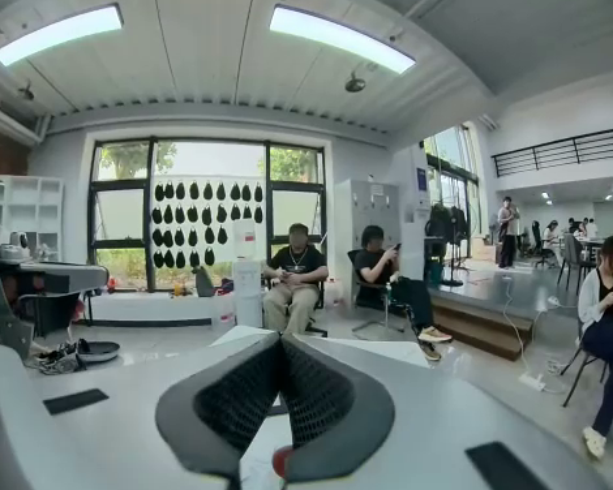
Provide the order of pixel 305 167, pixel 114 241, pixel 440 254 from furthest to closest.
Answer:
pixel 440 254
pixel 305 167
pixel 114 241

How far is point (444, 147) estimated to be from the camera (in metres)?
4.063

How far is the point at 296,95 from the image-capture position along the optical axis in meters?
2.110

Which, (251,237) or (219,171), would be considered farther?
(219,171)

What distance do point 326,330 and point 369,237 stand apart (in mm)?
1153

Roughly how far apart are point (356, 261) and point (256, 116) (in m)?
2.226

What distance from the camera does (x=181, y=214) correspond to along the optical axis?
2.341m

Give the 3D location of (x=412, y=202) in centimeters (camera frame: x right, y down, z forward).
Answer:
(203.1, -78.9, 352.1)

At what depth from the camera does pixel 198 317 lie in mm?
2180

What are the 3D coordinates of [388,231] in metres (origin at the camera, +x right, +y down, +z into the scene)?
(1.160, -0.189, 2.727)

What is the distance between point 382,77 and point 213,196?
2608 mm

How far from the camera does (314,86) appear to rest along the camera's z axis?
195.2cm

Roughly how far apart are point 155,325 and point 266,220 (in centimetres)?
206.7

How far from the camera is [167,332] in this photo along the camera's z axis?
6.244ft

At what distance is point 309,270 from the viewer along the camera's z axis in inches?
78.83

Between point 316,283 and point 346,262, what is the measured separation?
2.406ft

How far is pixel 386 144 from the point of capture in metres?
3.161

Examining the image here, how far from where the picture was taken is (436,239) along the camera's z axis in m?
3.327

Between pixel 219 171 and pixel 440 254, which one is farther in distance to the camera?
pixel 440 254

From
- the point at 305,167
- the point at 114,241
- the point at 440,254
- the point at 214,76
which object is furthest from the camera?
the point at 440,254

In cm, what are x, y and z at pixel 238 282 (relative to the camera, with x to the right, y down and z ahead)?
(-77.2, 42.8, 213.3)

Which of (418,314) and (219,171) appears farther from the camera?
(219,171)

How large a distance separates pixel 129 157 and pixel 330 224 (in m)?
3.146
